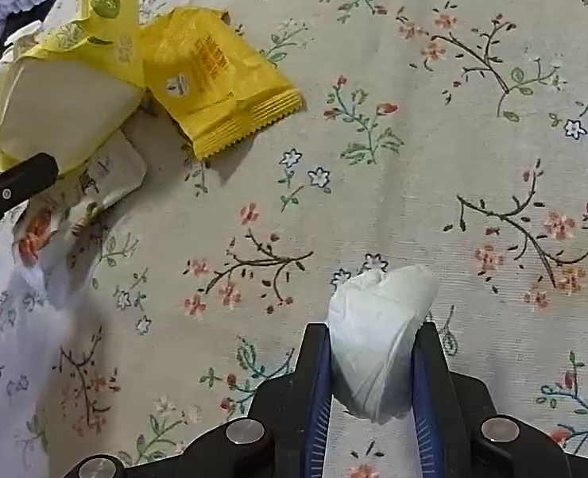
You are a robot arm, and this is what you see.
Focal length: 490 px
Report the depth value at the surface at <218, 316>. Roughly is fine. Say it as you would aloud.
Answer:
two hundred millimetres
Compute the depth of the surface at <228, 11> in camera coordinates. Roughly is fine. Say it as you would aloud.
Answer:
two hundred eighty millimetres
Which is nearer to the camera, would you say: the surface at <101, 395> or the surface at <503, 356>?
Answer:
the surface at <503, 356>
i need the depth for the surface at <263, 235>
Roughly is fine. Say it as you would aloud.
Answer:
two hundred five millimetres
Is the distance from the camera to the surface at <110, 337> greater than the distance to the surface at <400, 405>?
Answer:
yes
